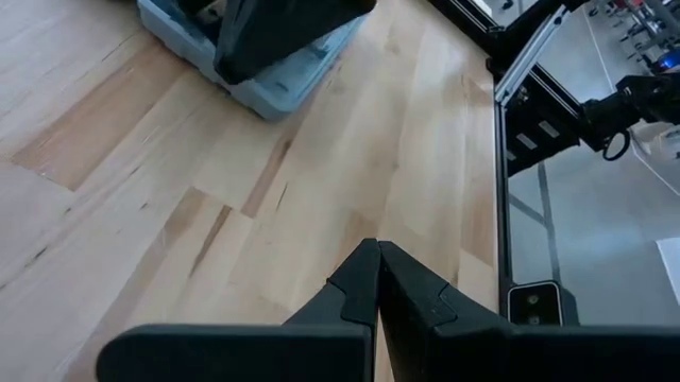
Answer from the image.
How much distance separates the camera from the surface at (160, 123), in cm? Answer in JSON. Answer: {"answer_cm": 20.9}
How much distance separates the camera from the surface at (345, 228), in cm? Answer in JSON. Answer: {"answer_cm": 25.2}
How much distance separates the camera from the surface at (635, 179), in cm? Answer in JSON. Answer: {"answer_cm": 314.2}
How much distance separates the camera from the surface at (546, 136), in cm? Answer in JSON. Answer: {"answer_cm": 62.2}
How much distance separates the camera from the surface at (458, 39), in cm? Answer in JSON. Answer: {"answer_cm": 50.8}
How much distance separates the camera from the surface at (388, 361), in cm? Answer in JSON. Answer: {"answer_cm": 22.6}
